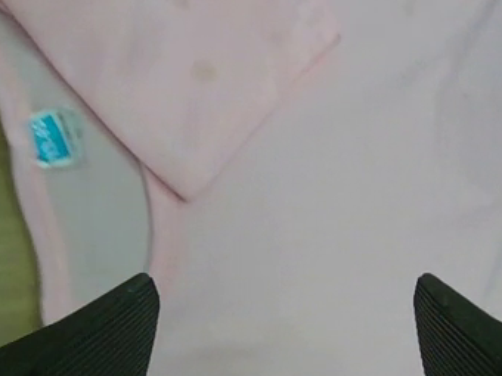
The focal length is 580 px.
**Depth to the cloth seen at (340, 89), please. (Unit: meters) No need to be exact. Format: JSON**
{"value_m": 0.36}

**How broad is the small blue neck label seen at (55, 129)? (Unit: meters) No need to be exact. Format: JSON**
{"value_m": 0.02}

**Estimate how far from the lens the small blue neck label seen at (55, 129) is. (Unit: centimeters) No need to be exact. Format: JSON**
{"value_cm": 27}

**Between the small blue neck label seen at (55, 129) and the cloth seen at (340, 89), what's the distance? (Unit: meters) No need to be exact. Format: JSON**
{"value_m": 0.17}

